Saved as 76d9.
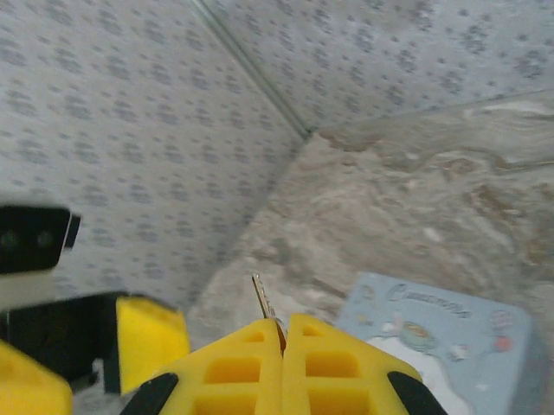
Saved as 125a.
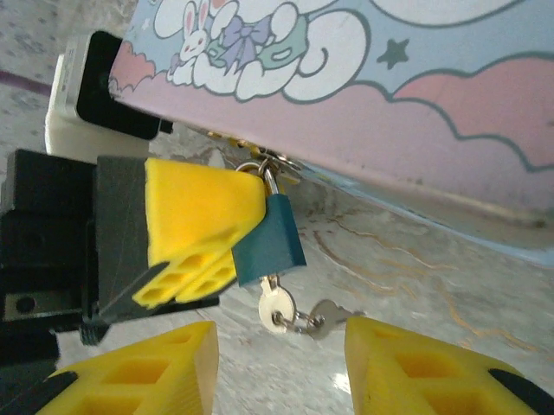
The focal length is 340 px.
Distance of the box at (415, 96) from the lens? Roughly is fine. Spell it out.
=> Fifty-nine millimetres
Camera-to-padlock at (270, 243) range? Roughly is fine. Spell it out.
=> One hundred five millimetres
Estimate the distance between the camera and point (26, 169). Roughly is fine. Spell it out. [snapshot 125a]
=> One hundred twenty-four millimetres
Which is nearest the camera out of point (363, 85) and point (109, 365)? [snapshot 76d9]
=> Point (109, 365)
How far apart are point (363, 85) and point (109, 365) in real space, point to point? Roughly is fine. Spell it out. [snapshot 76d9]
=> Six hundred seventy-two millimetres
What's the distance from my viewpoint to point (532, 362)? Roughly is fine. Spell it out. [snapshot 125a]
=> One hundred fifteen millimetres
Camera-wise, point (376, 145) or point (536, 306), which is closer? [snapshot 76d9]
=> Point (536, 306)
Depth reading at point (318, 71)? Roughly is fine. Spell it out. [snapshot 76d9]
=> Seven hundred fifty-two millimetres
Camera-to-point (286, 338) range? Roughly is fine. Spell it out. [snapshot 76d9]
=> Seventy-eight millimetres
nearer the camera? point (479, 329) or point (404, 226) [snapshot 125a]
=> Point (479, 329)
